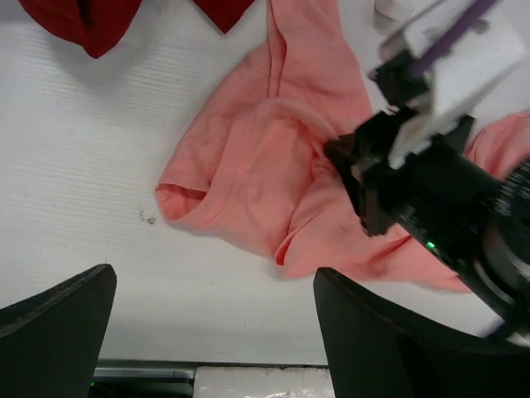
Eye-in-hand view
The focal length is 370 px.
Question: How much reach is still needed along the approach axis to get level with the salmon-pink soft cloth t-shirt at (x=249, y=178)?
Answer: Looks like 16.0 cm.

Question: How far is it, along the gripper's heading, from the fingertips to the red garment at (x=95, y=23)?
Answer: 17.8 cm or so.

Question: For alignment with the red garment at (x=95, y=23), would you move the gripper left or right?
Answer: From what I can see, left.

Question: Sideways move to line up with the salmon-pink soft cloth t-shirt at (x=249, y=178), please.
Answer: 2.6 cm to the right or so.

